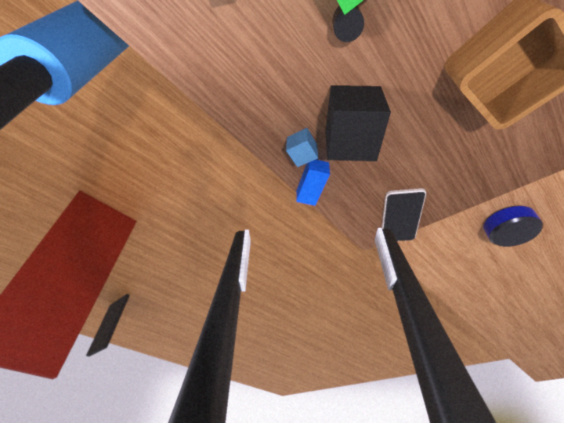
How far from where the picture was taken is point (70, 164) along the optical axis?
1738 mm

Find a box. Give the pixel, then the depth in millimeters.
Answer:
(356, 122), 364 millimeters

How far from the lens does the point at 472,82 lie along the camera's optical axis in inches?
15.24

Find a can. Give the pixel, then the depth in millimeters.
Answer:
(512, 225), 533 millimeters

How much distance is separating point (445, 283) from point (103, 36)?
867 mm

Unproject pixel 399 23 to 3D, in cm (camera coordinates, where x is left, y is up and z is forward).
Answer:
(-13.6, 21.7, 34.6)

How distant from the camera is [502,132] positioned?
0.440 m

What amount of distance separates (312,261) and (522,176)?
1889 mm

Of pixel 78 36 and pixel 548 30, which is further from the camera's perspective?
pixel 78 36

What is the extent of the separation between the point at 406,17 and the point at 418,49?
0.041 m

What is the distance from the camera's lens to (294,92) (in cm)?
41.2

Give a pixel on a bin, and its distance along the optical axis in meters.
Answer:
(517, 67), 0.371 meters

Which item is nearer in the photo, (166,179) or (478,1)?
(478,1)

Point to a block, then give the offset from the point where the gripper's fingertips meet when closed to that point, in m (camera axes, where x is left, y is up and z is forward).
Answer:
(312, 182), offset (-0.037, 0.058, 0.353)

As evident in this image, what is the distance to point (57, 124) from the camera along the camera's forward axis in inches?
60.99

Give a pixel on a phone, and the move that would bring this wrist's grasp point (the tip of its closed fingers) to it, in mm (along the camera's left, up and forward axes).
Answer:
(403,212), offset (-214, 8, 425)

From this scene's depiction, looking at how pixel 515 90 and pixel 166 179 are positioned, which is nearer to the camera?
pixel 515 90

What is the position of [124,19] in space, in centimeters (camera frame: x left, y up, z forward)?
(18.8, 22.9, 35.8)

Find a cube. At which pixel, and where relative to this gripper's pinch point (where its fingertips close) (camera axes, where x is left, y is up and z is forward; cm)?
[301,147], offset (-1.5, 10.3, 30.1)

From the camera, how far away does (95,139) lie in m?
1.604

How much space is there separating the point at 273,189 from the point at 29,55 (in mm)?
1451

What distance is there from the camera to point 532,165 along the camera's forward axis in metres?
0.479

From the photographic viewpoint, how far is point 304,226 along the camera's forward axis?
203.2 centimetres
